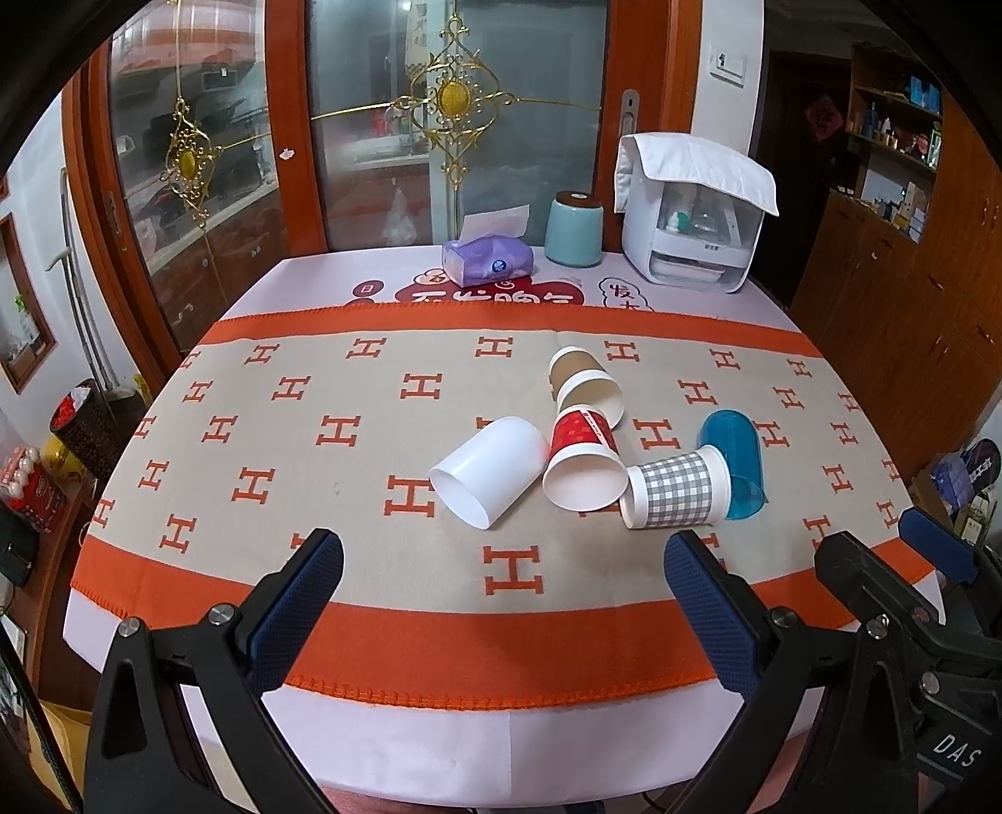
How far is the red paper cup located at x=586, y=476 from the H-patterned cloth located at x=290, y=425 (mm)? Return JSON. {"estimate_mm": 322}
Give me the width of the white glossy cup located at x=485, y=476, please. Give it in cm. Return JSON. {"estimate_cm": 6.2}
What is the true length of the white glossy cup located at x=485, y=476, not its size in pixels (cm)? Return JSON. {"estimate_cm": 10.2}
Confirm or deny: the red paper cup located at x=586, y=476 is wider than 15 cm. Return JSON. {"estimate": false}
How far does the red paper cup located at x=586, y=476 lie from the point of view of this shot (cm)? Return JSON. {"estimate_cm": 31.1}
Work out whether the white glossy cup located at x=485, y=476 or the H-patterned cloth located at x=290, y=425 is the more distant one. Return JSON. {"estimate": "H-patterned cloth"}
